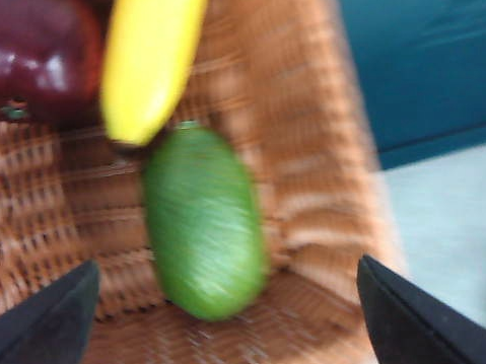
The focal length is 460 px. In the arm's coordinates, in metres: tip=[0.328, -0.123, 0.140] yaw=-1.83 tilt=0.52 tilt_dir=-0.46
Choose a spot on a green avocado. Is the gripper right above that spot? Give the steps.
Green avocado: at (203, 215)
Spot straight below the gripper: (216, 258)
Offset right in the image ~ -0.004 m
Offset up in the image ~ 0.016 m
Image right, in the arm's axes = (cos(yaw), sin(yaw)) = (cos(-1.83), sin(-1.83)) = (-0.256, -0.967)
Image up, in the arm's axes = (-sin(yaw), cos(yaw)) = (0.967, -0.256)
Move = offset right * image right + offset up * image up = -0.004 * (-0.256, -0.967) + 0.016 * (0.967, -0.256) = (0.016, 0.000) m
Target = tip + move = (0.328, -0.123) + (0.016, 0.000) = (0.344, -0.123) m
Distance to move = sqrt(0.016**2 + 0.000**2) = 0.016 m
Lined up (within 0.02 m)? 0.016 < 0.02, so yes
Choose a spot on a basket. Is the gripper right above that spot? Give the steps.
Basket: at (6, 205)
Spot straight below the gripper: (216, 258)
Offset right in the image ~ -0.094 m
Offset up in the image ~ 0.024 m
Image right, in the arm's axes = (cos(yaw), sin(yaw)) = (cos(-1.83), sin(-1.83)) = (-0.256, -0.967)
Image up, in the arm's axes = (-sin(yaw), cos(yaw)) = (0.967, -0.256)
Move = offset right * image right + offset up * image up = -0.094 * (-0.256, -0.967) + 0.024 * (0.967, -0.256) = (0.047, 0.085) m
Target = tip + move = (0.328, -0.123) + (0.047, 0.085) = (0.375, -0.038) m
Distance to move = sqrt(0.047**2 + 0.085**2) = 0.097 m
Lined up (within 0.02 m)? 0.097 >= 0.02, so no
